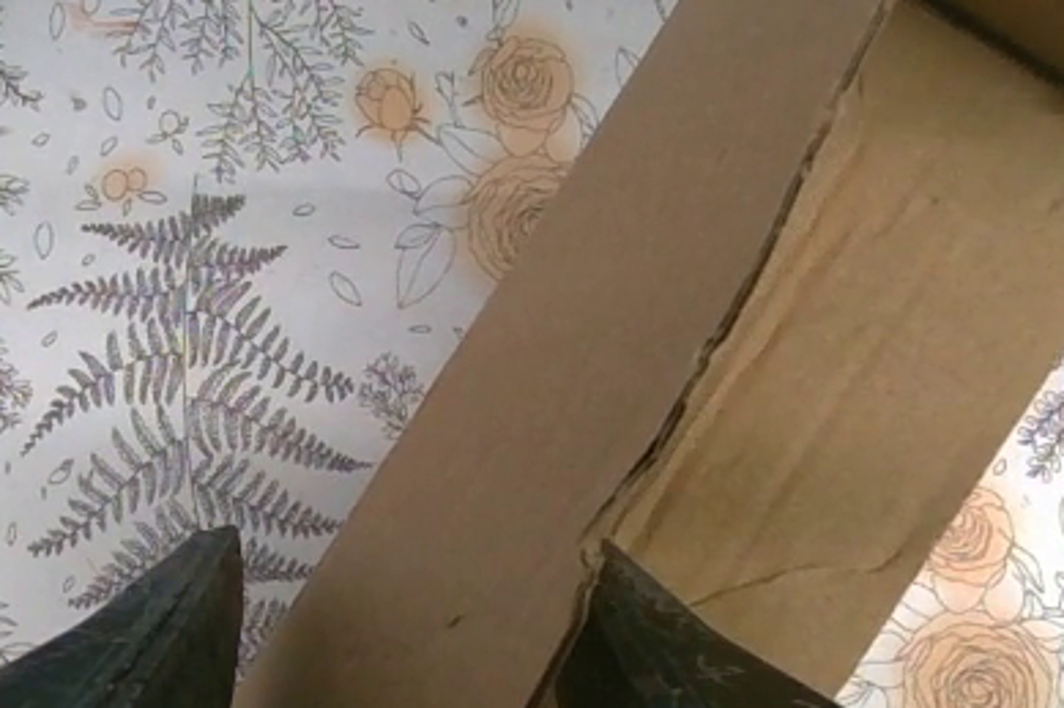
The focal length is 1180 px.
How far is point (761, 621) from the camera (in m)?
0.145
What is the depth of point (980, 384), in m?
0.144
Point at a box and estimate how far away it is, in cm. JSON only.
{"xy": [860, 198], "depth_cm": 14.0}
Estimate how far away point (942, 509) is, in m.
0.146
